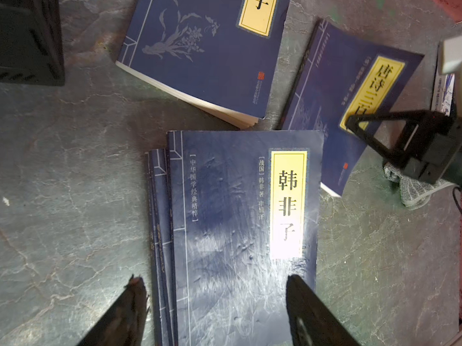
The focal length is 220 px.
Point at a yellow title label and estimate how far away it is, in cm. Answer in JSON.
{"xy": [256, 13], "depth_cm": 21.1}
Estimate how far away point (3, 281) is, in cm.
14.3
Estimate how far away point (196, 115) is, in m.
0.208
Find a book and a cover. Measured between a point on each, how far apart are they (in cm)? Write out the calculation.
Book: pixel (200, 47), depth ≈ 19.4 cm
Cover: pixel (245, 177), depth ≈ 17.9 cm
Offset in the image plane ≈ 11.5 cm
Depth offset = 19.4 - 17.9 = 1.5 cm
Total distance = sqrt(offset in the image plane^2 + depth offset^2) = sqrt(11.5^2 + 1.5^2) = 11.6 cm
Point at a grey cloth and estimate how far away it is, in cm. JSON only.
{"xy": [415, 191], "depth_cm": 35.5}
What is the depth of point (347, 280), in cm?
31.7
